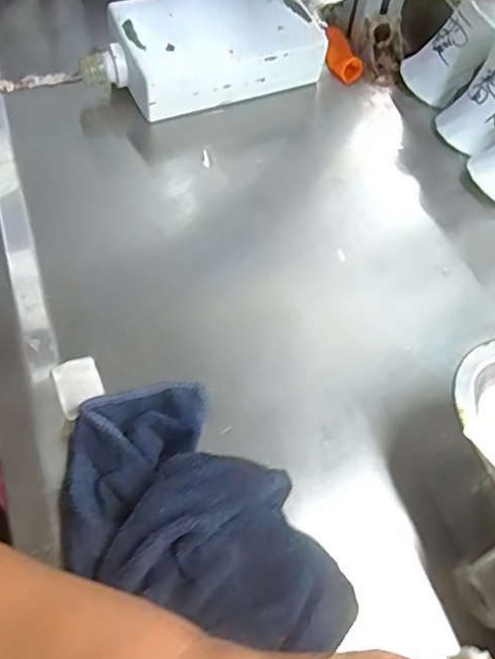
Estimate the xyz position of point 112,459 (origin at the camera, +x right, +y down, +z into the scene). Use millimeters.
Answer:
(-77, 74, 333)

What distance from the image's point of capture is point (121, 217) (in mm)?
604

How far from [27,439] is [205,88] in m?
0.326

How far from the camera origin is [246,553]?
288mm

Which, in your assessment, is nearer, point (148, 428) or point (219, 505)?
point (219, 505)

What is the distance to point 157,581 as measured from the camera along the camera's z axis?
281 millimetres

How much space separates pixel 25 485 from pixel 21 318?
0.383ft

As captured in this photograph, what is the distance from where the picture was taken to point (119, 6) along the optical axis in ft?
1.631

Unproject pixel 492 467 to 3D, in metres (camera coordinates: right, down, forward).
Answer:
(0.118, 0.067, 0.287)

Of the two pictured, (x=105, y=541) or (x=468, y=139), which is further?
(x=468, y=139)

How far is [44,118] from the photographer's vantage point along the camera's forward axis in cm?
50.7

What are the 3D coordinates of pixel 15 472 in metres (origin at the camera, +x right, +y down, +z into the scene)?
(-0.132, 0.081, 0.330)

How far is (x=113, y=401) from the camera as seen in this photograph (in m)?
0.360

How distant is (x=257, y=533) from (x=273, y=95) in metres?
0.395

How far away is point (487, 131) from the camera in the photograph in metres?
0.502

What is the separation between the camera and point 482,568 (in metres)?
0.312

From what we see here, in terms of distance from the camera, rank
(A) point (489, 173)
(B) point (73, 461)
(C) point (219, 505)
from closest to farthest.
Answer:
(C) point (219, 505), (B) point (73, 461), (A) point (489, 173)

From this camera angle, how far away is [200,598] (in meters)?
0.285

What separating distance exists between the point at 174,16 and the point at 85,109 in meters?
0.111

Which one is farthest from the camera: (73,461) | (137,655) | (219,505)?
(73,461)

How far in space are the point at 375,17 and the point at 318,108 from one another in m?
0.098

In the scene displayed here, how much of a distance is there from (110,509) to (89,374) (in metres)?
0.091

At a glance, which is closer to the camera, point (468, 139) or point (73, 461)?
point (73, 461)
